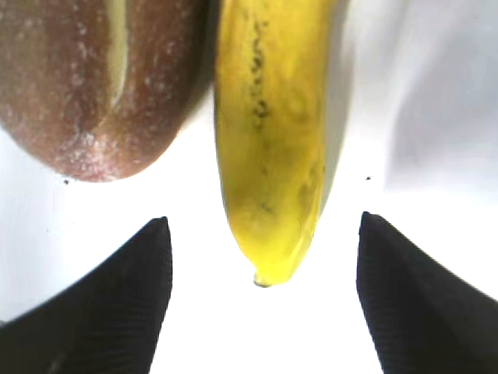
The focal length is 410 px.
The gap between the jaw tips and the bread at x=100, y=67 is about 2.6 in.
